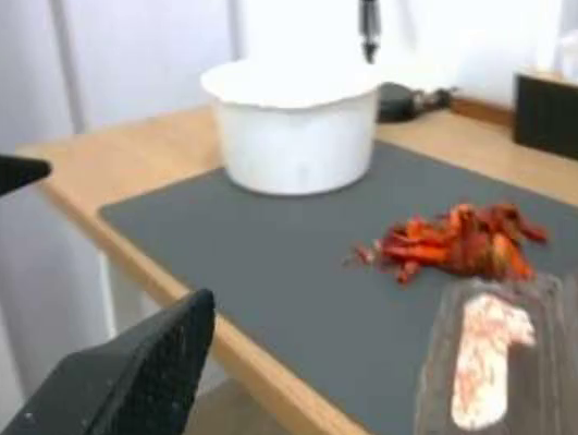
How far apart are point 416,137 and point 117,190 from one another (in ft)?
1.401

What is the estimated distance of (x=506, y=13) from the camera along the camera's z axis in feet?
2.723

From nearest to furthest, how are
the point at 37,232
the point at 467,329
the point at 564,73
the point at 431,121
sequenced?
the point at 467,329 < the point at 564,73 < the point at 431,121 < the point at 37,232

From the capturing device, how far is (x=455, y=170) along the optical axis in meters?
0.695

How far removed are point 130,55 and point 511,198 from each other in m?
0.996

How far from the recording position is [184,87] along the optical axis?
142.6 cm

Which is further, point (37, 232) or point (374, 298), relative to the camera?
point (37, 232)

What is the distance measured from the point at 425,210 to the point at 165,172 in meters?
0.353

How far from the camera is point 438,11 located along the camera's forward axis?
0.979 m

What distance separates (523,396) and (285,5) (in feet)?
3.660

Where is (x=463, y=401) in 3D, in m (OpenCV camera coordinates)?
(0.110, 0.088, 0.319)

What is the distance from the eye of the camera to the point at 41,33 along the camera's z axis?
1263 millimetres

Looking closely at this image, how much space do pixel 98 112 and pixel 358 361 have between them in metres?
1.089

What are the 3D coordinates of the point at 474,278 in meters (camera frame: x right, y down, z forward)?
(0.172, 0.042, 0.473)

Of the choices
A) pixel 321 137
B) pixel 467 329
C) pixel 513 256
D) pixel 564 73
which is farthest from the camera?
pixel 564 73

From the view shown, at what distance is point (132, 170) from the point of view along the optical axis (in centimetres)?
76.6

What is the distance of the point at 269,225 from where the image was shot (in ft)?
1.955

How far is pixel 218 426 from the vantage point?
1.590 m

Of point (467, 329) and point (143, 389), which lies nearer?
point (143, 389)

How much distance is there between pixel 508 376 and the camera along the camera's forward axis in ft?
1.069

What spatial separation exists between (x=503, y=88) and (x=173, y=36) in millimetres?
834

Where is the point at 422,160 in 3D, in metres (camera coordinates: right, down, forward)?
(0.188, -0.060, 0.732)
